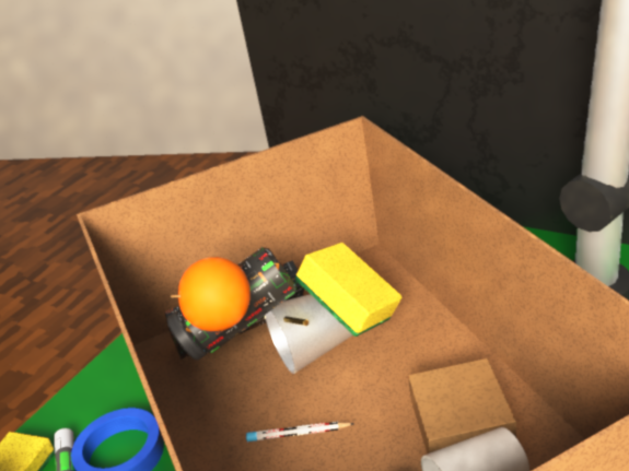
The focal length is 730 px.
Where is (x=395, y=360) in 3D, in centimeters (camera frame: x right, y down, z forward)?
(10.3, 15.8, 92.2)

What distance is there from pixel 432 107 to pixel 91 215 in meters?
0.51

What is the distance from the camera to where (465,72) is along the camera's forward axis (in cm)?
102.6

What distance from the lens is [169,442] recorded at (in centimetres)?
58.4

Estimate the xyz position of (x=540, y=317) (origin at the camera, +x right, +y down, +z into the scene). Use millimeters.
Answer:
(241, 88, 767)

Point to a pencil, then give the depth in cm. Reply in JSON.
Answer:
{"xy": [296, 431], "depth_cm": 84.3}

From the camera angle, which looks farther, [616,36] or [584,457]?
[616,36]

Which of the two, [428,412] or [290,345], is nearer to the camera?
[428,412]

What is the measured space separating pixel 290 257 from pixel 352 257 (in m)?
0.18

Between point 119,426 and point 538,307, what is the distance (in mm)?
517

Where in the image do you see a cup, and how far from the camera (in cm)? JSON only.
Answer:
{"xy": [476, 463], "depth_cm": 69.3}

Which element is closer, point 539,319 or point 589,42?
point 539,319

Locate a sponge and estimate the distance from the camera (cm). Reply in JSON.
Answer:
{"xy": [348, 289], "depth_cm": 86.7}

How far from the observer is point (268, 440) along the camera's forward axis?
2.789 ft

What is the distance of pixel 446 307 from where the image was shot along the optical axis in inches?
38.83

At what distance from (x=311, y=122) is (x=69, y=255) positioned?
1826mm

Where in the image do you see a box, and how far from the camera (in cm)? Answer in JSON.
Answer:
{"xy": [458, 403], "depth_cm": 78.8}

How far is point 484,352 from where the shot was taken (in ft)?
2.98

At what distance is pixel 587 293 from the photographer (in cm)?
67.2

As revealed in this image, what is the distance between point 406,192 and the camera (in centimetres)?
97.1

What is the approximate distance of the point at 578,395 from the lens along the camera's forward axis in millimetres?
754
